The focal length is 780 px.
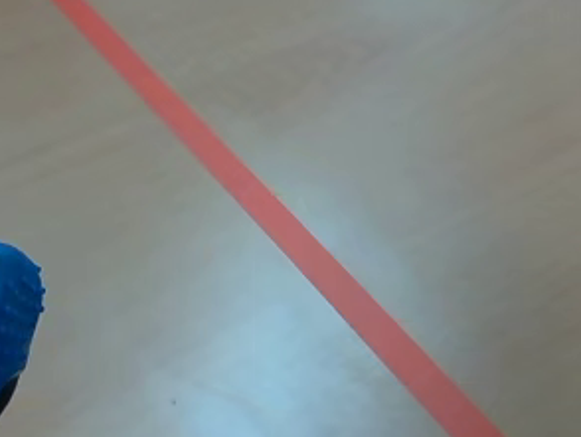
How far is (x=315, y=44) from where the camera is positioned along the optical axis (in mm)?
495

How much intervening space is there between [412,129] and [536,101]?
0.083 meters

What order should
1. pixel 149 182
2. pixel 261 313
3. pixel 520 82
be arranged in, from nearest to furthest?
pixel 261 313 < pixel 149 182 < pixel 520 82

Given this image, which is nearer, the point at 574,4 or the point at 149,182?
the point at 149,182

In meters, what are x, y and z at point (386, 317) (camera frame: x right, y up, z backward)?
(0.045, -0.047, -0.366)

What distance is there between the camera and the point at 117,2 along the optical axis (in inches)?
20.30

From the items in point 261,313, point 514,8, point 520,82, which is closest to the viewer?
point 261,313

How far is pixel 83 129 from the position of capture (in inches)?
17.21

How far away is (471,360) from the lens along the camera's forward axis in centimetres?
35.3

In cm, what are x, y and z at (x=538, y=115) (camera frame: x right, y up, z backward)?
(14.6, 6.0, -46.3)

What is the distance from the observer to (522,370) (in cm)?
35.1

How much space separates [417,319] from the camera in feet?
1.201

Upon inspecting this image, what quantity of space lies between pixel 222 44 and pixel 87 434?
0.266m

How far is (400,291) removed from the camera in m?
0.376

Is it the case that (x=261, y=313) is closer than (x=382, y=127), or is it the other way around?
(x=261, y=313)

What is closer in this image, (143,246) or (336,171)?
(143,246)

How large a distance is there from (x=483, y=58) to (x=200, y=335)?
0.862 ft

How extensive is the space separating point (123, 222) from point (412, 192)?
0.152m

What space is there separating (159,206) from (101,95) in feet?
0.310

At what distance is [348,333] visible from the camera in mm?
359

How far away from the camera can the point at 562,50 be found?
504 mm

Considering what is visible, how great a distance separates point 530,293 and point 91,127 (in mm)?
252

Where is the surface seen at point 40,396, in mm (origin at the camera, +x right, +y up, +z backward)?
(-108, -77, -330)
